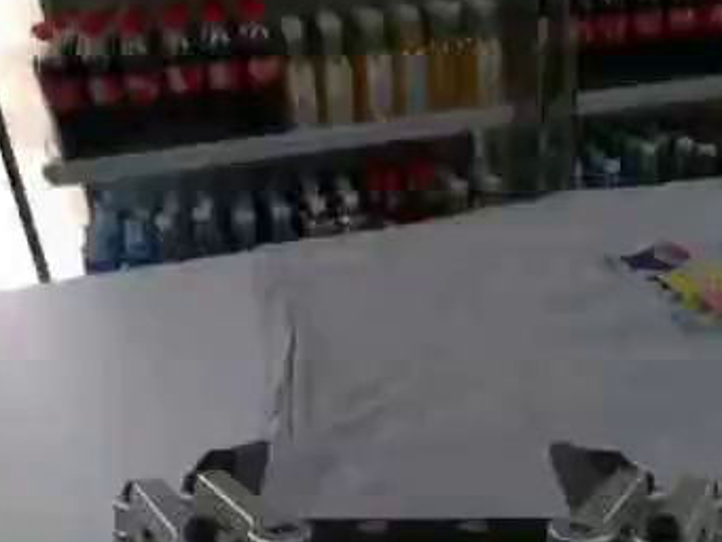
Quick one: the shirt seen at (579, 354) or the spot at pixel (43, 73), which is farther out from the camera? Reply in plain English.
The spot at pixel (43, 73) is the more distant one.

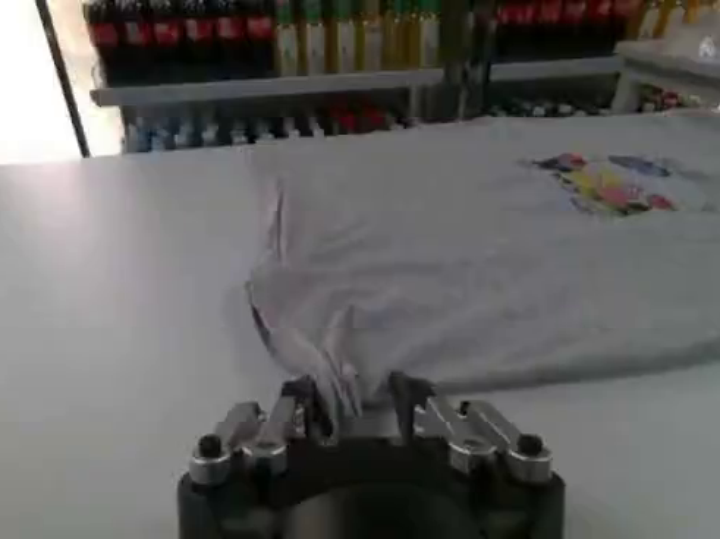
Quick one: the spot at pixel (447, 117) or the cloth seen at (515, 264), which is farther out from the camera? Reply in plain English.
The spot at pixel (447, 117) is the more distant one.

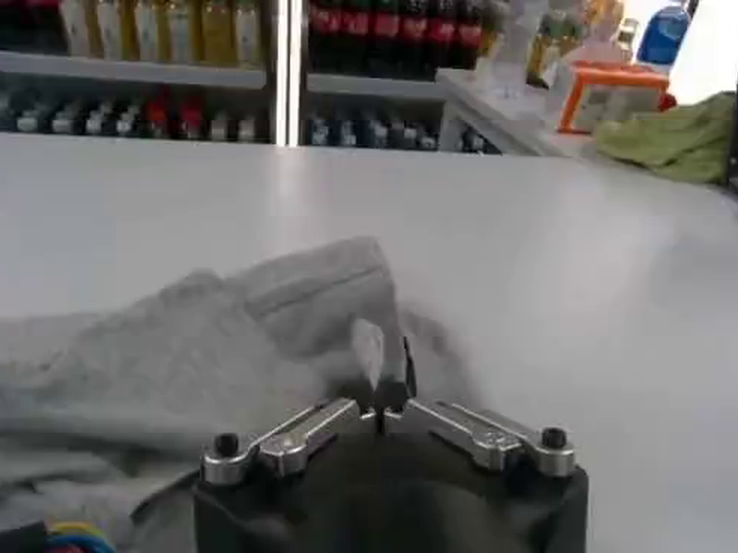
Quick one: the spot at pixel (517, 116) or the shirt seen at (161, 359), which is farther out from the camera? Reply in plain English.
The spot at pixel (517, 116) is the more distant one.

